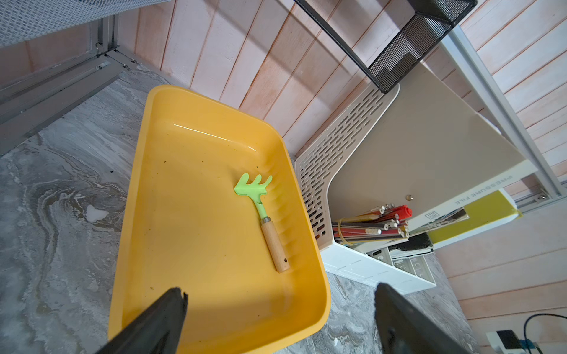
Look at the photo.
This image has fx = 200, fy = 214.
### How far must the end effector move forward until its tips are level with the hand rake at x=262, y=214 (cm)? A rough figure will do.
approximately 23 centimeters

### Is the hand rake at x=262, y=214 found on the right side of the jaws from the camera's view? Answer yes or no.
no

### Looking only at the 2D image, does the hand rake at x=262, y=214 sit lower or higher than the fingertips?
higher

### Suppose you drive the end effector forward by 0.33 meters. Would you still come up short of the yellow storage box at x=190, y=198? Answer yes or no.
no

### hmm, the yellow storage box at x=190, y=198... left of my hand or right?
left

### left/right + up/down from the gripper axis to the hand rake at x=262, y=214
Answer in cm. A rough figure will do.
left 3 centimeters and down 12 centimeters

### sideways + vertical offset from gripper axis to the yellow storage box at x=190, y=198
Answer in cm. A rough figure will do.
left 14 centimeters and down 7 centimeters

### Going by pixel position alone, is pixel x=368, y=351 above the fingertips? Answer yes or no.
no

